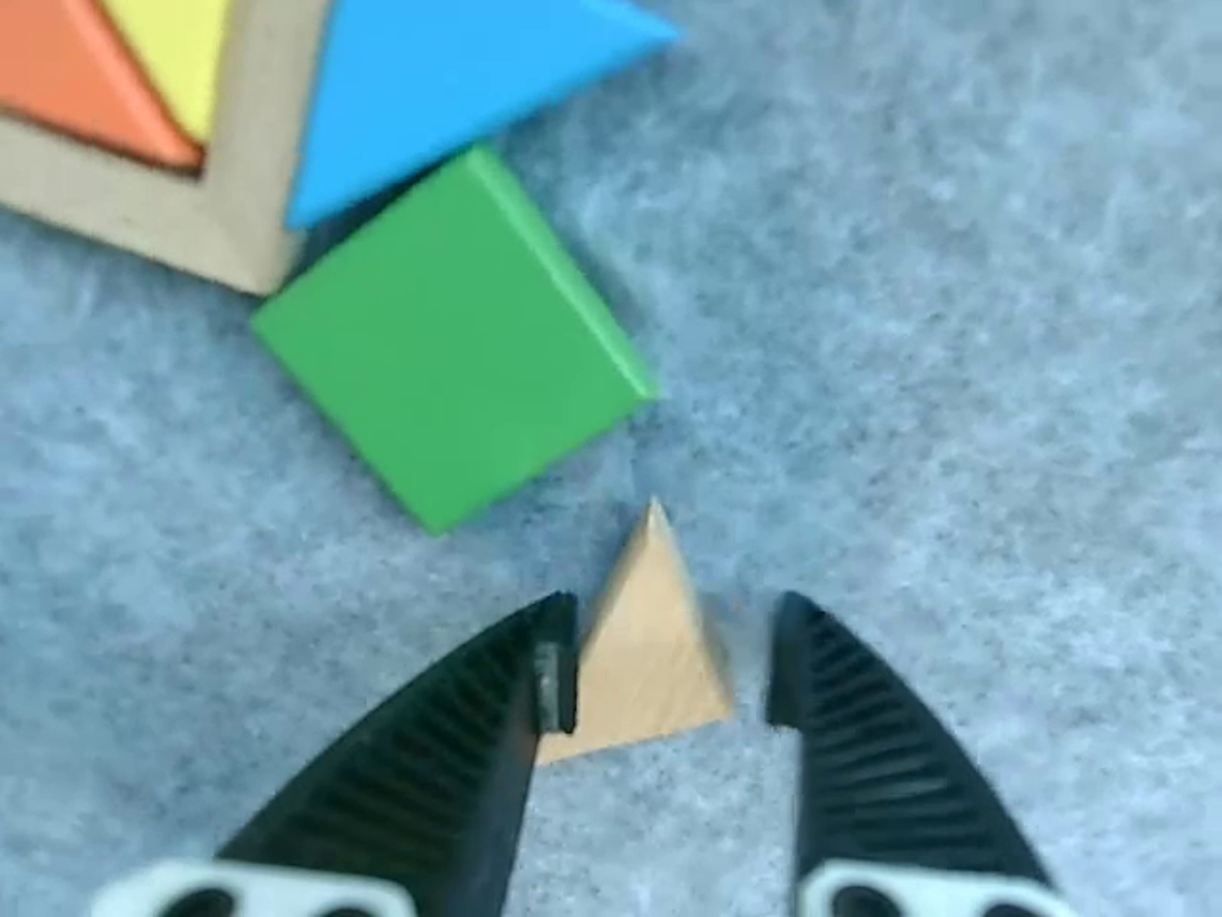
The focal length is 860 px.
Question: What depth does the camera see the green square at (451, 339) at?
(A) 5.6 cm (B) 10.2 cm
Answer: B

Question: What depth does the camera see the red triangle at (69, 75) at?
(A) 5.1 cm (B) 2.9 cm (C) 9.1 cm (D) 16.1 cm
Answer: C

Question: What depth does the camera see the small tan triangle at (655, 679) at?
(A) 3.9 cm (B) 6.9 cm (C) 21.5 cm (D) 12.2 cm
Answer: D

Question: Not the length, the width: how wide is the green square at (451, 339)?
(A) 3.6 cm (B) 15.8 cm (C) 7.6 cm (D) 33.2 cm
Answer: A

